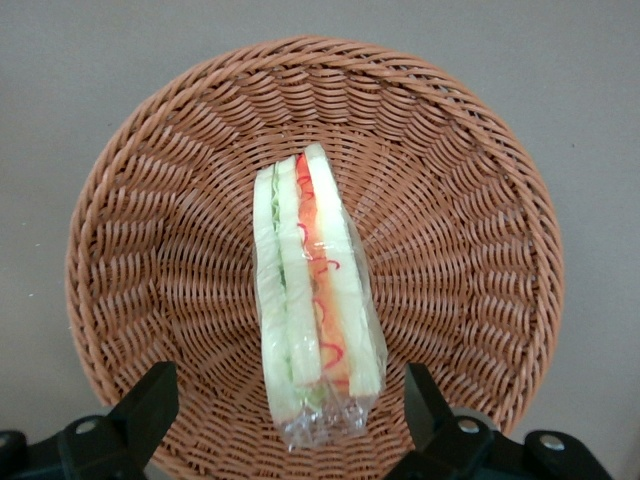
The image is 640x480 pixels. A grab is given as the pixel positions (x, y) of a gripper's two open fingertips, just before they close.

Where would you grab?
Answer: [[231, 353], [408, 300]]

